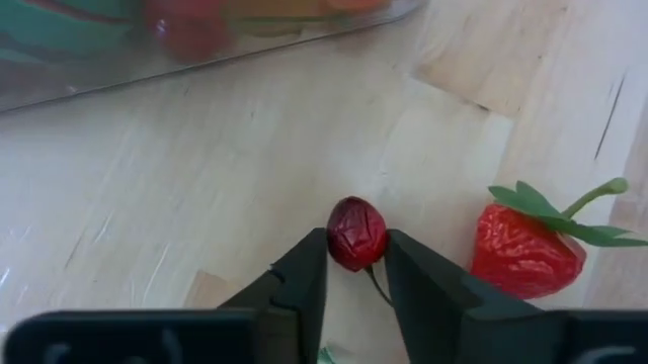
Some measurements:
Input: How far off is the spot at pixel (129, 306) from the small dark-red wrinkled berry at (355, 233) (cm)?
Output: 8.1 centimeters.
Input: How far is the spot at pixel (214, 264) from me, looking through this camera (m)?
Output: 0.112 meters.
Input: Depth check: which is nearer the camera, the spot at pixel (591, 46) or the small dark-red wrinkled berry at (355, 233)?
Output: The small dark-red wrinkled berry at (355, 233).
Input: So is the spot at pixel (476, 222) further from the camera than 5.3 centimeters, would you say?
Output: Yes.
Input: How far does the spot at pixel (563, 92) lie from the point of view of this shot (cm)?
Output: 12.5 centimeters.
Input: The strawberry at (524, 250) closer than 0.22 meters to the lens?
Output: Yes.
